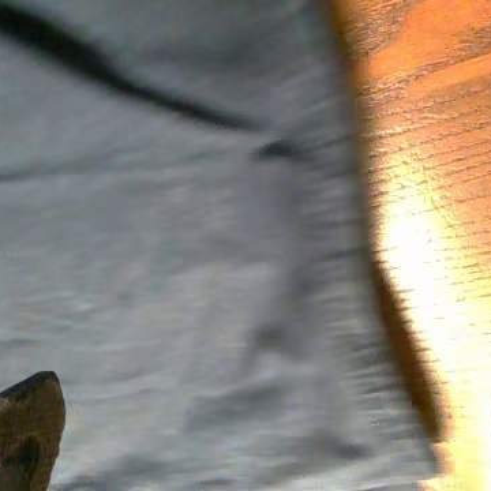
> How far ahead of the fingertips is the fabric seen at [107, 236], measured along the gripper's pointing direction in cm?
10.0
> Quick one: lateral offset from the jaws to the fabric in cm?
left by 7.3
